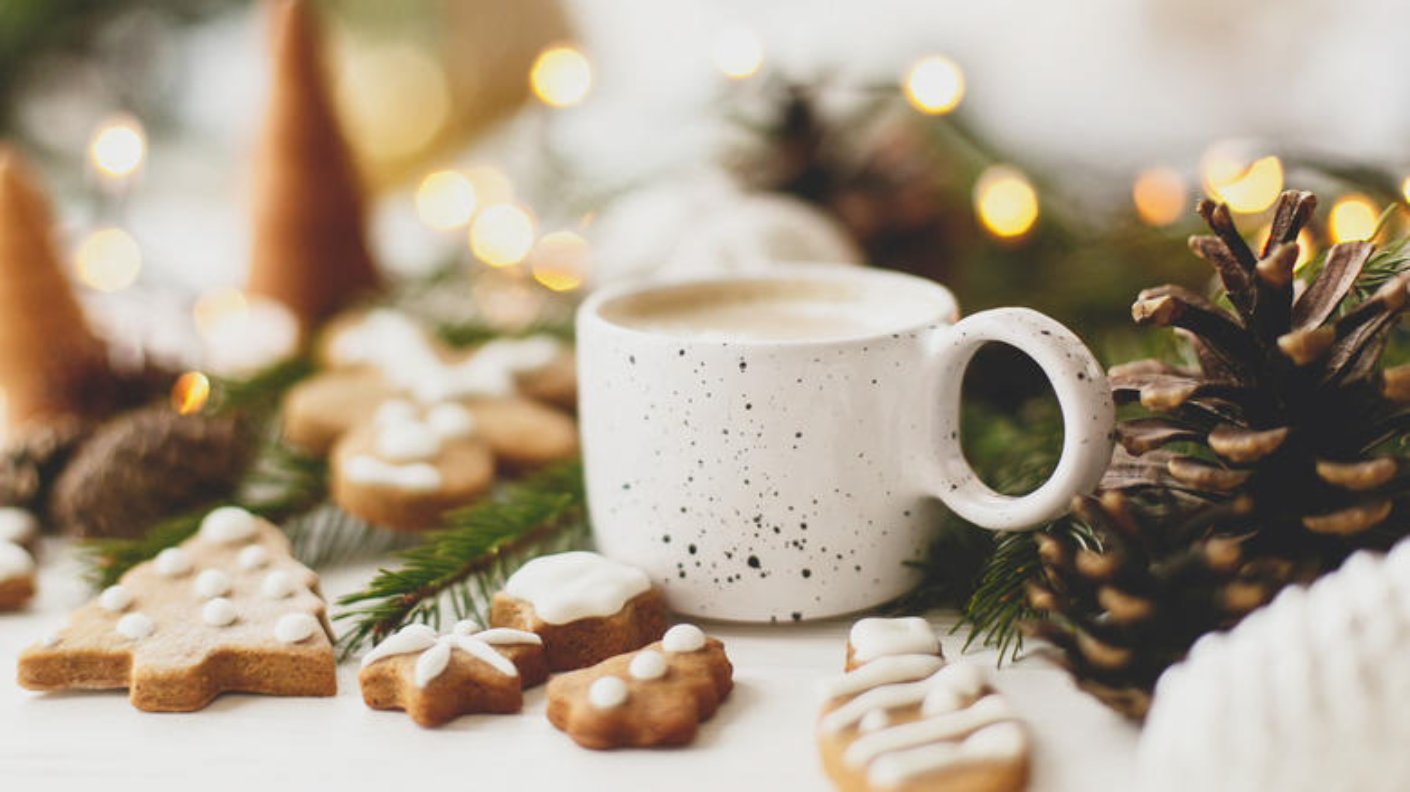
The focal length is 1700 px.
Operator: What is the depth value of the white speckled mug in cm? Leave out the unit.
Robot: 37.6
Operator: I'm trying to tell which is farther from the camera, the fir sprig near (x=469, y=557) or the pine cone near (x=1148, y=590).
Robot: fir sprig
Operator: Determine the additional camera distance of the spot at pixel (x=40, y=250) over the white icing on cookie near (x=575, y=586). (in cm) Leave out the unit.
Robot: 11.7
